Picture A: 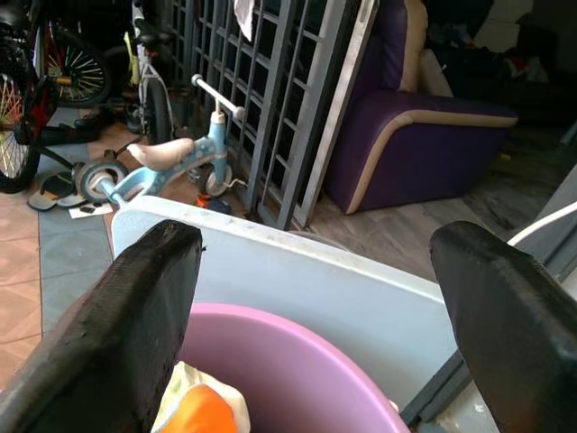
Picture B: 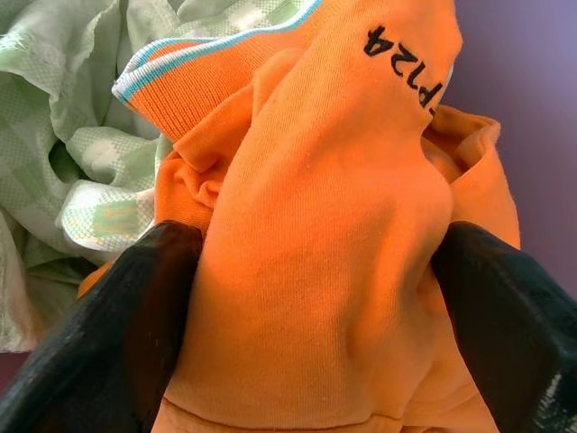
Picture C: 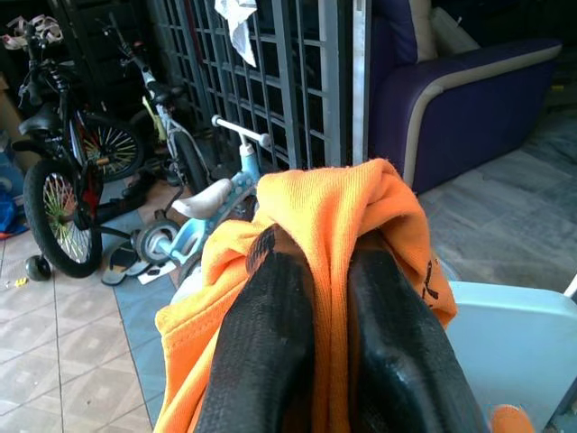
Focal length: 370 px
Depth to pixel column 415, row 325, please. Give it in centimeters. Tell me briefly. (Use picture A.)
35.3 cm.
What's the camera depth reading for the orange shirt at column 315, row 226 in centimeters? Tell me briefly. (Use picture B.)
Estimated at 7.8 cm.
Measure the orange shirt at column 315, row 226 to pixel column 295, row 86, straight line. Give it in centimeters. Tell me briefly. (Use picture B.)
Around 3.3 cm, point to point.
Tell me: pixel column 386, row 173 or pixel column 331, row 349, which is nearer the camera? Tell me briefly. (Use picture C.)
That would be pixel column 331, row 349.
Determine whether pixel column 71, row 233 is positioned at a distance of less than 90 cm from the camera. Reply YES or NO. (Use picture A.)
NO
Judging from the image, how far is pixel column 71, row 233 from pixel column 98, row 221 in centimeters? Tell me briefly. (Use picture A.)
Best guess: 9.1 cm.
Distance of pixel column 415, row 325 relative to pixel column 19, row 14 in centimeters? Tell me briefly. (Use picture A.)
Somewhere around 146.2 cm.
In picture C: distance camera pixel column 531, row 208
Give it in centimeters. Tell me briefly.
I'd estimate 133.3 cm.
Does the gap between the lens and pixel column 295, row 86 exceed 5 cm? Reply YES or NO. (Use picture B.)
YES
